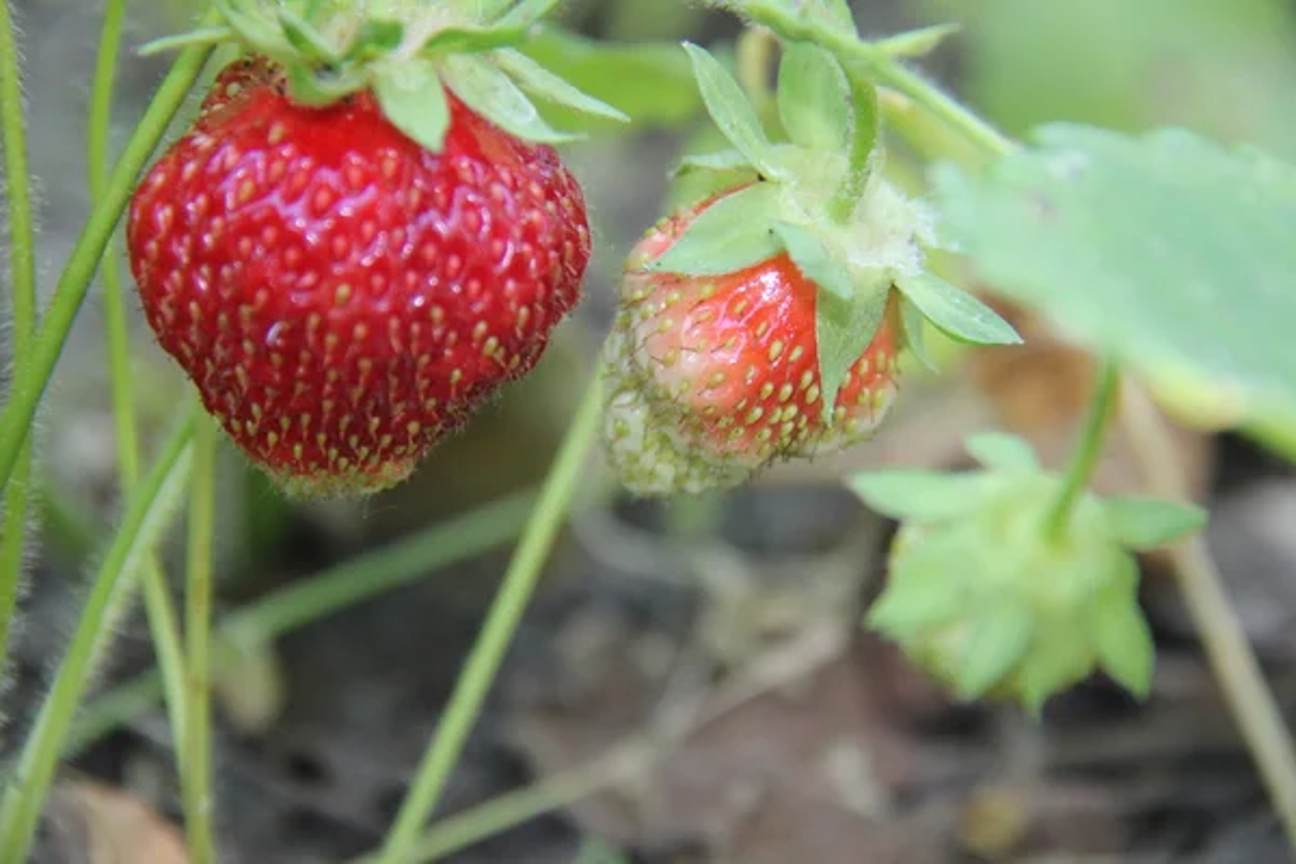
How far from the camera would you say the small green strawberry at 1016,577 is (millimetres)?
Around 205 mm.
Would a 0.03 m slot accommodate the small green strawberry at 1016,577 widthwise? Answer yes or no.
yes
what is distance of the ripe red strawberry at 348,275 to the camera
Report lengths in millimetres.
Estimated at 164 mm.
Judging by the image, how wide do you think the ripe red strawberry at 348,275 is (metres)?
I'd put it at 0.030 m.
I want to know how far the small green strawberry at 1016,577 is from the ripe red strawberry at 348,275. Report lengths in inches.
I get 2.7 in.
